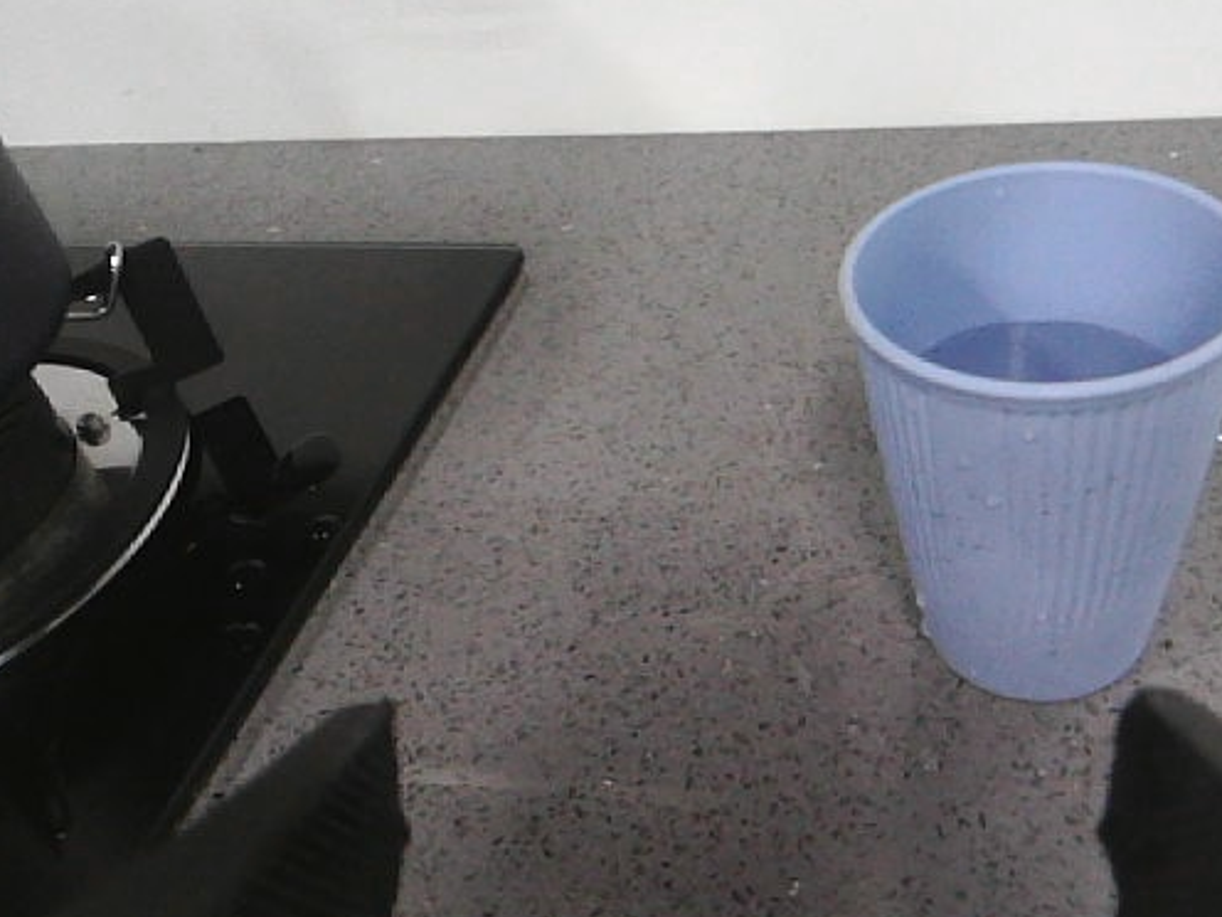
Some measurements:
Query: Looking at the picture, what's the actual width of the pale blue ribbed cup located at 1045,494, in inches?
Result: 2.8 inches
